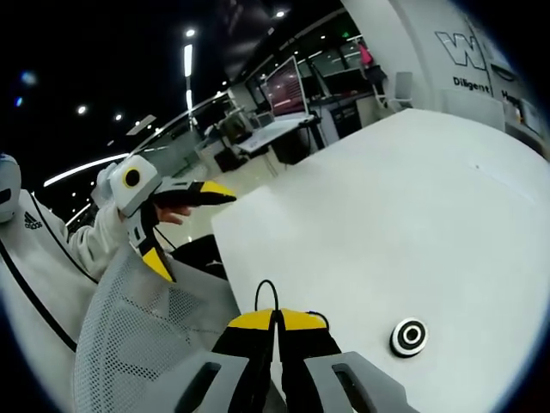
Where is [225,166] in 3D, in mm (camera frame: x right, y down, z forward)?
(-1126, -1146, 3727)

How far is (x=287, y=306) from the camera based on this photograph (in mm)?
221

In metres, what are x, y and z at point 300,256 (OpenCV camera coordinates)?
(0.036, 0.059, 0.279)

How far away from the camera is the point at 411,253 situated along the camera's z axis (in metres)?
0.196

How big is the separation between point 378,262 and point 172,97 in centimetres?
498.6

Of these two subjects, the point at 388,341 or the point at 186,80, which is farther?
the point at 186,80

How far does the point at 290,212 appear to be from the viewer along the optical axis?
0.380 m

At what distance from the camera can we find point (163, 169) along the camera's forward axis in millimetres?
4350

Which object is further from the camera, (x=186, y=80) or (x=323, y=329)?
(x=186, y=80)

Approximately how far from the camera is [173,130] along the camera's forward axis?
13.342ft

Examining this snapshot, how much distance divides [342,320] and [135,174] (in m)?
0.316

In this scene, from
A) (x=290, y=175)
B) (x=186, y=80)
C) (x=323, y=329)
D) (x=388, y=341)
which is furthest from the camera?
(x=186, y=80)

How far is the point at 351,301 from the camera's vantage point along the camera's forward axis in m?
0.191

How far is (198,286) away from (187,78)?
14.545 ft

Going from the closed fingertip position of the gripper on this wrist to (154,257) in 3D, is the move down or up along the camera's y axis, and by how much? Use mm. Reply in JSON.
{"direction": "up", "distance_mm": 21}

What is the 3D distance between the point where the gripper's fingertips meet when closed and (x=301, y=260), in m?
0.151

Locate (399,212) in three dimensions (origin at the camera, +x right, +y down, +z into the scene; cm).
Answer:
(20.4, -1.0, 25.5)

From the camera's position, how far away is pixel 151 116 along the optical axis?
3.155 m

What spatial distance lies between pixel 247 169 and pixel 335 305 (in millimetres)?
3272

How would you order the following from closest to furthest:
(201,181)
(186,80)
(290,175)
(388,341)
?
1. (388,341)
2. (201,181)
3. (290,175)
4. (186,80)

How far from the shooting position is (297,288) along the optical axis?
0.777ft

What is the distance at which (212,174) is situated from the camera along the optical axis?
3.792 metres

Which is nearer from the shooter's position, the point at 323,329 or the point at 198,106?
the point at 323,329

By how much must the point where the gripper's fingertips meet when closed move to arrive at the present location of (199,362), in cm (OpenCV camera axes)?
(-3.1, -1.1, -8.1)

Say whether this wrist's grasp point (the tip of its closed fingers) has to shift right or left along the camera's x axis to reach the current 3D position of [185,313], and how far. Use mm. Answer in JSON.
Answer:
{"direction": "left", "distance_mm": 129}

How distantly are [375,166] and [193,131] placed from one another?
516.5 cm
